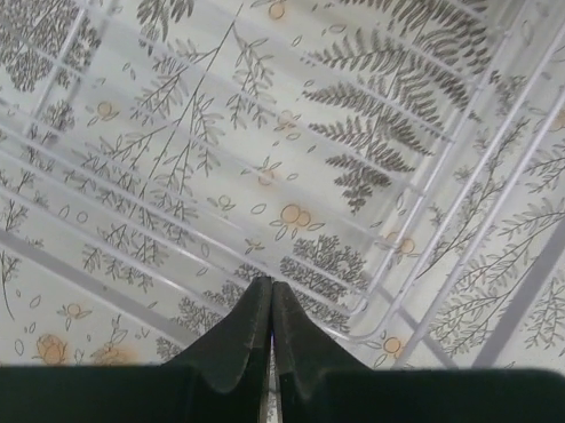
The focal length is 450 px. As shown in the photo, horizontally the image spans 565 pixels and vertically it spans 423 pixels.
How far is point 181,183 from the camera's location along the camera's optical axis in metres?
0.251

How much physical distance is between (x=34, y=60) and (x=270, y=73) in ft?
0.426

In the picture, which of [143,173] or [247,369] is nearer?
[247,369]

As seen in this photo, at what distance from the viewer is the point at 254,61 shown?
244mm

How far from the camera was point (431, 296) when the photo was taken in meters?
0.253

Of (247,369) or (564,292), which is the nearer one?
(247,369)

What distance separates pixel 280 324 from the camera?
101 millimetres

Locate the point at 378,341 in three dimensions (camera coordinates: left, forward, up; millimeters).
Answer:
(-55, 256, -75)

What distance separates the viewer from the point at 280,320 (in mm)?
103

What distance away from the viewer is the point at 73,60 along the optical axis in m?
0.246

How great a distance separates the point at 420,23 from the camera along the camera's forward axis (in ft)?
0.790

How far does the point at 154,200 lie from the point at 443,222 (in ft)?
0.529

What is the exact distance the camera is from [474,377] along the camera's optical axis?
0.109ft

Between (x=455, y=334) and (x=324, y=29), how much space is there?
7.26 inches

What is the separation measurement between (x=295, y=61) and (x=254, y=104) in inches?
1.25

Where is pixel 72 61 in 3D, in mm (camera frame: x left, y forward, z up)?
(115, 246, 82)

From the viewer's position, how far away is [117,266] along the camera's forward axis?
0.838ft

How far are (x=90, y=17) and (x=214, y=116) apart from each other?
8.5cm

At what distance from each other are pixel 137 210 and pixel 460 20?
20.2 centimetres

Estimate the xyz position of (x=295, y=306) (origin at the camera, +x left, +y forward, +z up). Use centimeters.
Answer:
(-0.3, 11.5, -2.5)

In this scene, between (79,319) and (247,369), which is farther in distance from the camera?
(79,319)
